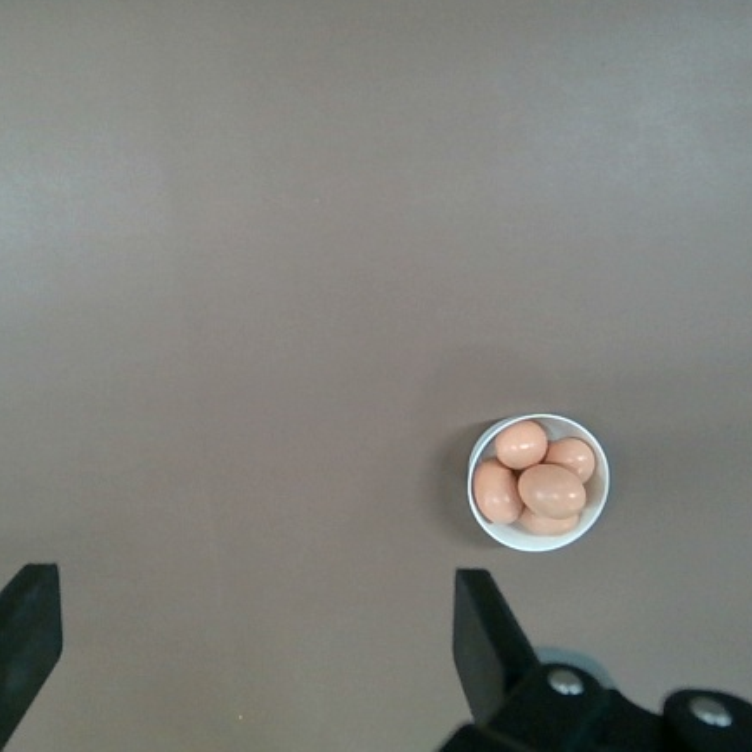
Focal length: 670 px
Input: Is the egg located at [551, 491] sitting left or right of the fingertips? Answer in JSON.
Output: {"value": "right"}
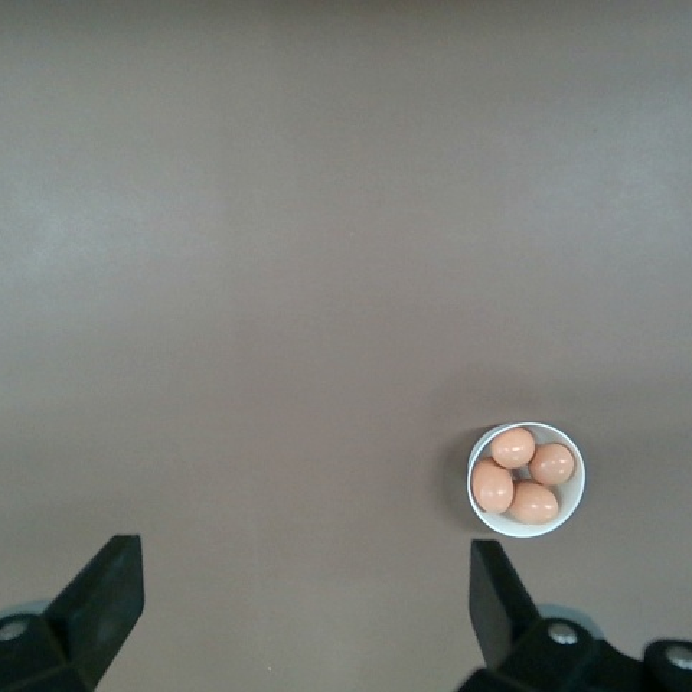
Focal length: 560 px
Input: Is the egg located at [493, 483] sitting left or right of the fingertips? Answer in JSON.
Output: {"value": "right"}
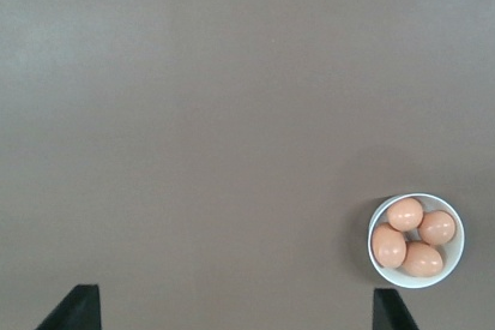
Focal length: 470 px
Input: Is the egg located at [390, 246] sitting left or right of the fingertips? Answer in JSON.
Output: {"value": "right"}
